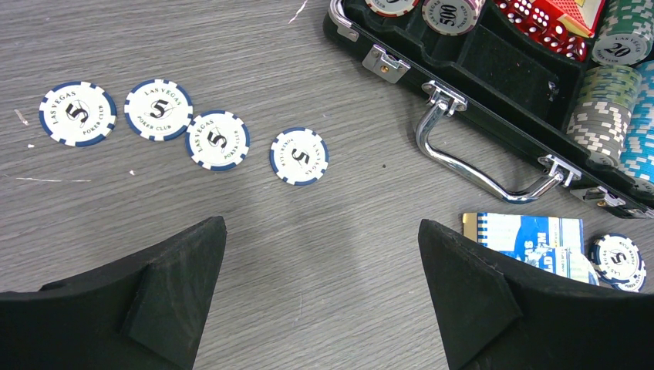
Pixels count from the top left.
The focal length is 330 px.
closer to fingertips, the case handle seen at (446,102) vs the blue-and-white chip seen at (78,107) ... the case handle
